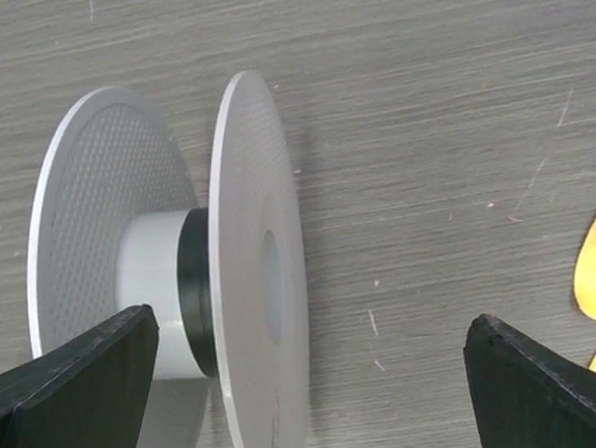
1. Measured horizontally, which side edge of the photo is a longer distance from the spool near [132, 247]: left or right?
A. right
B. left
A.
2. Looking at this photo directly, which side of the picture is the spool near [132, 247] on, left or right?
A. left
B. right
A.
